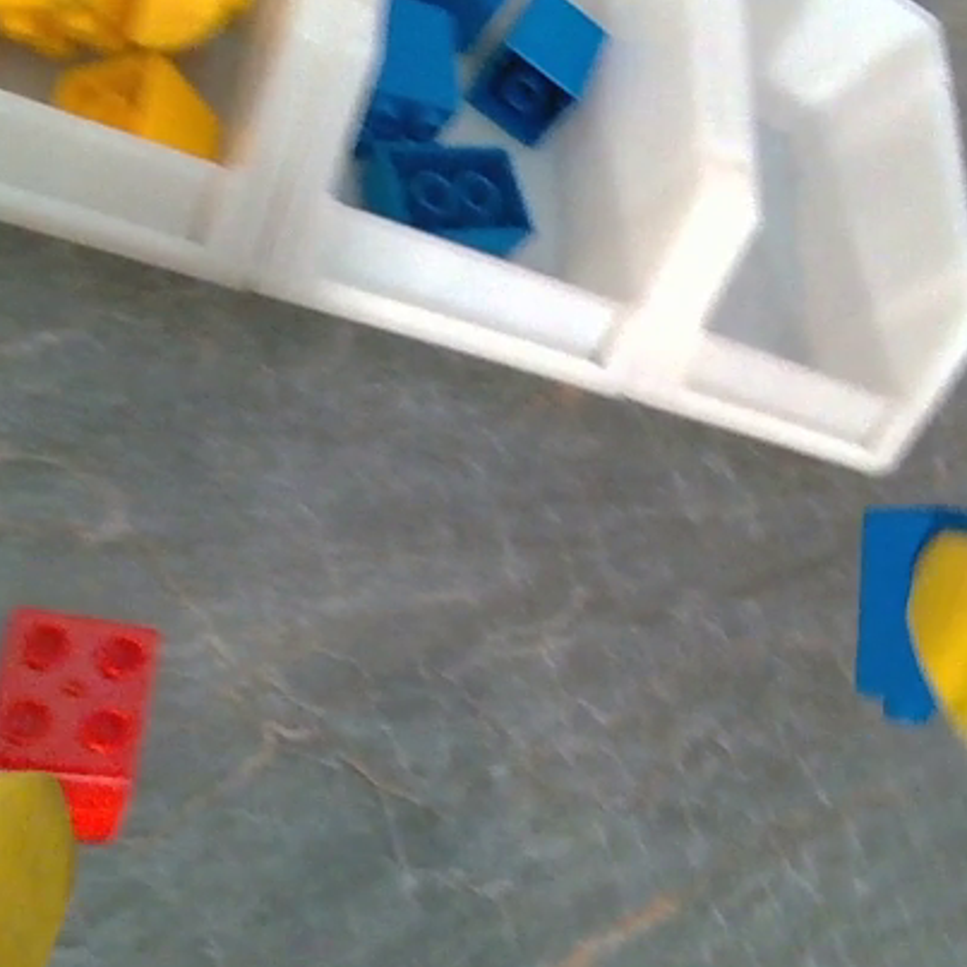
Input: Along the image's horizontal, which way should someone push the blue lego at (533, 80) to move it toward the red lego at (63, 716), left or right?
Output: left
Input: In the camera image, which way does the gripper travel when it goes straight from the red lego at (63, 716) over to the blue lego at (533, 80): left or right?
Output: right
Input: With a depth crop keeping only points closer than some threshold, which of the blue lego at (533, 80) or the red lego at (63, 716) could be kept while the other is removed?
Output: the red lego
